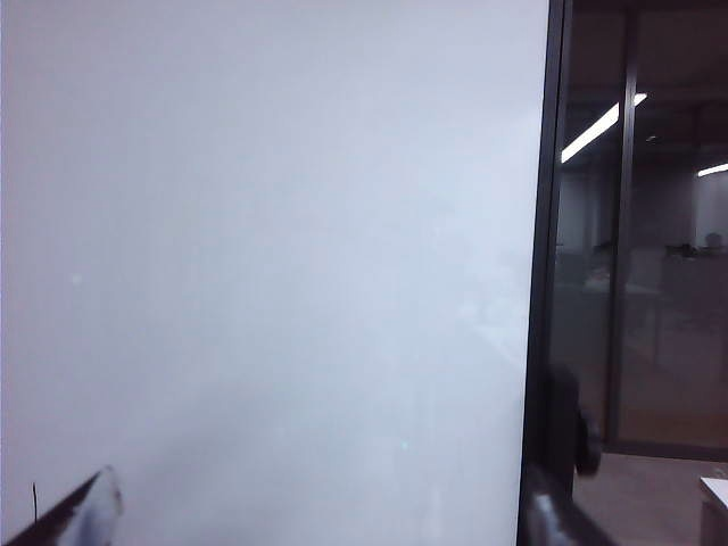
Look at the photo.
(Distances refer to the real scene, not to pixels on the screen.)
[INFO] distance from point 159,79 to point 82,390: 11.1 inches
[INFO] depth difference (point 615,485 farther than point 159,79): 81.9 inches
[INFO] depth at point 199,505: 17.8 inches
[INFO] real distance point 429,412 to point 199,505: 8.5 inches
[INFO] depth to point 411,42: 17.0 inches
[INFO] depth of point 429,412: 16.9 inches
